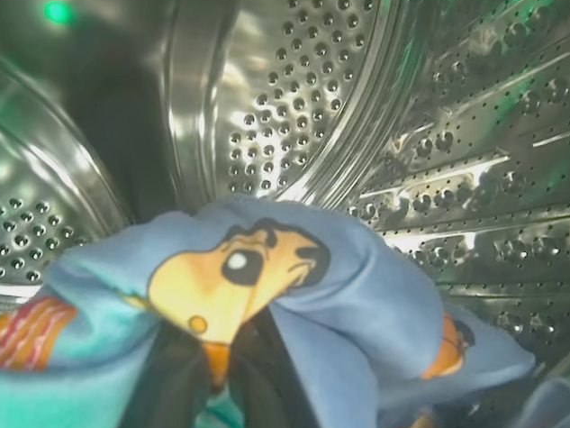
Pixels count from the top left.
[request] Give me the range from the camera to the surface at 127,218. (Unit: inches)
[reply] 13.7 inches from the camera.
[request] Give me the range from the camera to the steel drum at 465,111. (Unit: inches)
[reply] 12.8 inches from the camera.
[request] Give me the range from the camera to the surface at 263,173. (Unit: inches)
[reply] 15.3 inches from the camera.
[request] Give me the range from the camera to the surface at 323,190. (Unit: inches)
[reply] 15.9 inches from the camera.
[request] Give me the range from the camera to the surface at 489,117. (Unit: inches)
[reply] 12.1 inches from the camera.
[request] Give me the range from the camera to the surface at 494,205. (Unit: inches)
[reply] 11.8 inches from the camera.
